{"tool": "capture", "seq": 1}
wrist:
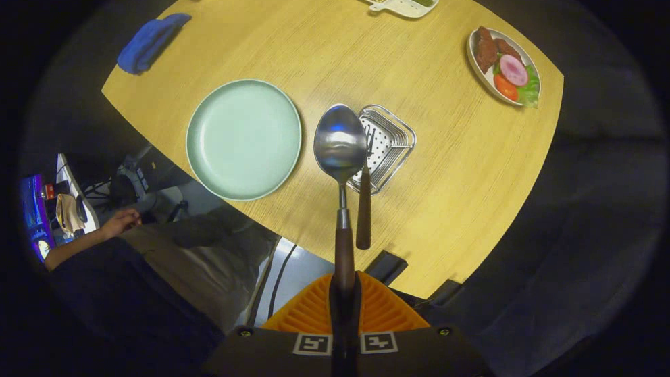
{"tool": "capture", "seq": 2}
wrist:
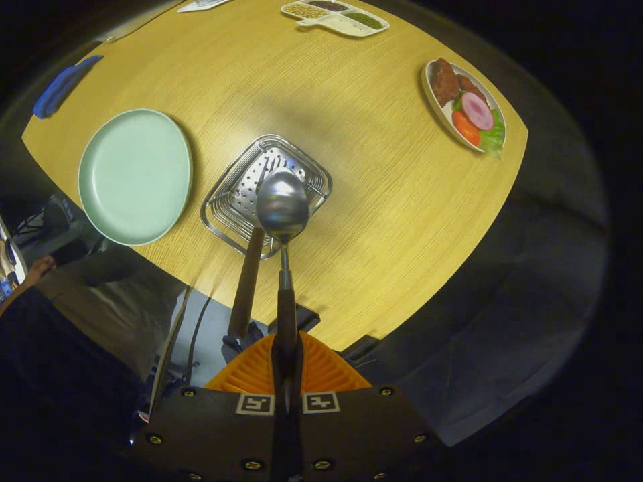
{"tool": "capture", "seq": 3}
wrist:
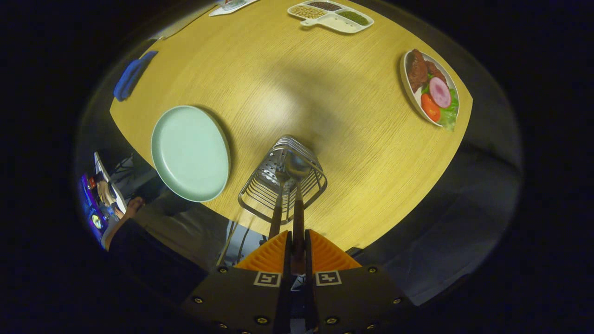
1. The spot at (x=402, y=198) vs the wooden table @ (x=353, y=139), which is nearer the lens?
the wooden table @ (x=353, y=139)
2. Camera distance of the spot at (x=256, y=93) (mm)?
209 mm
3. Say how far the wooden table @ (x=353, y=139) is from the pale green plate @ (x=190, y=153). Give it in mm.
309 mm
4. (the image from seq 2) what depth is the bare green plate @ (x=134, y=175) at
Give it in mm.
206 mm
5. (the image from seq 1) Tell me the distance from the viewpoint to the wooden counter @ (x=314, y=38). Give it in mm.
301 mm
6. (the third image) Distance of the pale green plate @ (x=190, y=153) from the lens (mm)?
243 mm
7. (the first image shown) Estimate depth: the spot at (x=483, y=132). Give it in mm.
318 mm
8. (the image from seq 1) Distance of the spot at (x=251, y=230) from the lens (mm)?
752 mm
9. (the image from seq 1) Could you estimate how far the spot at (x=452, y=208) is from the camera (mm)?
355 mm
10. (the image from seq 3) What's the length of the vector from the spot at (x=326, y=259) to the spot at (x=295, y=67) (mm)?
279 mm
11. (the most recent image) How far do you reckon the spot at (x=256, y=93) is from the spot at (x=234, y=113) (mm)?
54 mm
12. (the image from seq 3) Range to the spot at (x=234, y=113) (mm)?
224 mm
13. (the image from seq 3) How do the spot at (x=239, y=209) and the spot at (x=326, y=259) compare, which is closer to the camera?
the spot at (x=326, y=259)
